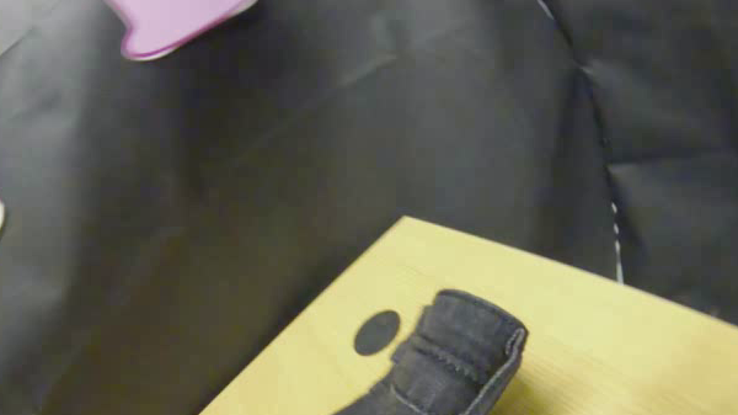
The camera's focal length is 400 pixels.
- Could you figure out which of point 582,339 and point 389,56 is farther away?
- Point 389,56.
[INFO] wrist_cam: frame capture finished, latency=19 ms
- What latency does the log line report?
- 19 ms
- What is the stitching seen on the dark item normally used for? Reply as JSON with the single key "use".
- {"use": "joining pieces of material together"}
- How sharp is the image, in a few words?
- Soft and slightly blurry
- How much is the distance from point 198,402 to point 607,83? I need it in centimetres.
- 83.3 cm.
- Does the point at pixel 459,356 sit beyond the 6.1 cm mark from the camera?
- Yes.
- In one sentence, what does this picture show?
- A dark stitched item lies beside a black oval spot on a pale wooden surface, with a creased black sheet behind it and part of a pink object at the top.
